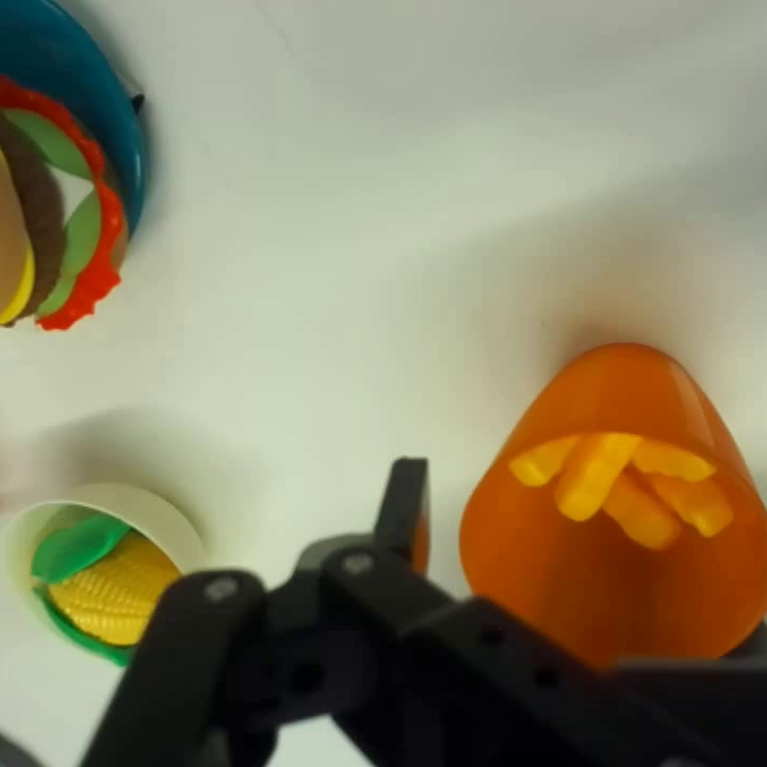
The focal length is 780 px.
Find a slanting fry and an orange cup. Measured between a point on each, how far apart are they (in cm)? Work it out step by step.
Slanting fry: pixel (602, 451), depth ~ 23.1 cm
Orange cup: pixel (625, 600), depth ~ 23.0 cm
Gap in the image plane ~ 4.4 cm
Depth gap = 23.1 - 23.0 = 0.1 cm
Total distance = sqrt(gap in the image plane**2 + depth gap**2) = sqrt(4.4**2 + 0.1**2) = 4.4 cm
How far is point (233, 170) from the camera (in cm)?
25.4
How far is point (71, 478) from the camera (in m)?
0.333
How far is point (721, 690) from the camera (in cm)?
9.1
